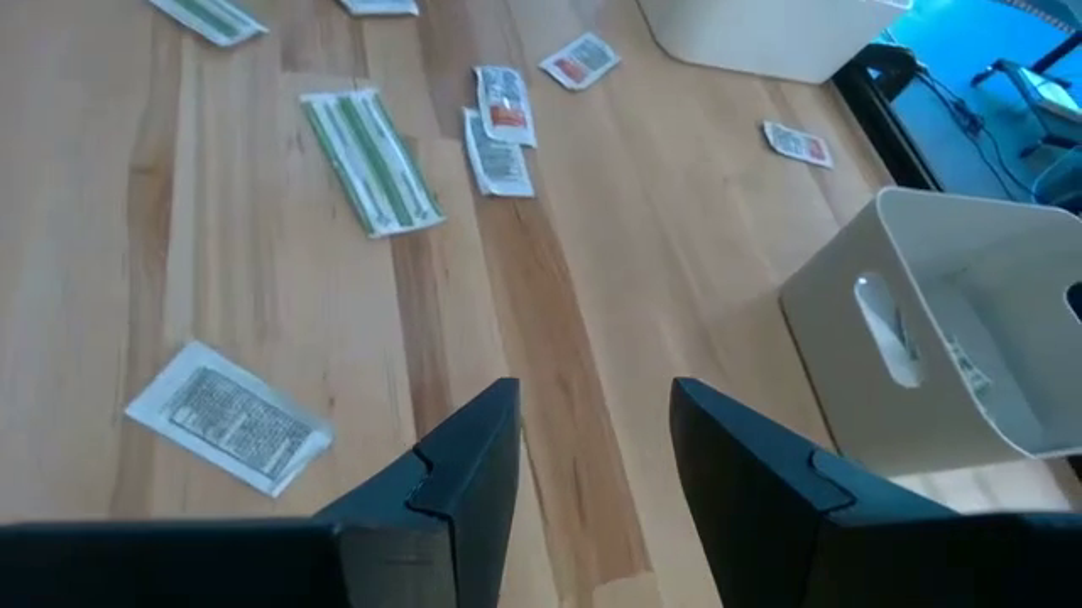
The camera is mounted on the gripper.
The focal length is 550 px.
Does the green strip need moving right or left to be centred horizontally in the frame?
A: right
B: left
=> A
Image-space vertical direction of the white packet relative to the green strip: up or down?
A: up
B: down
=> B
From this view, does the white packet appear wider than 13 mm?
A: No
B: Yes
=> B
